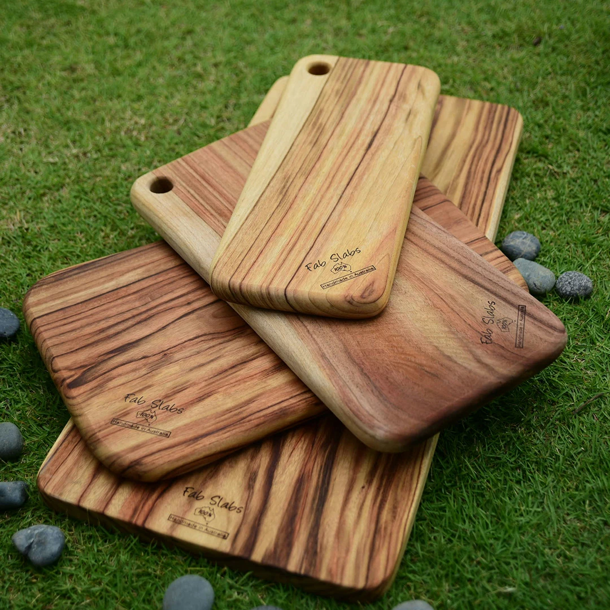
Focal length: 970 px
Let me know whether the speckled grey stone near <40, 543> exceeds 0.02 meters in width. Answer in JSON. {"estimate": true}
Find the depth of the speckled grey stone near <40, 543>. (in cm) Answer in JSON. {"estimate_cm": 78.2}
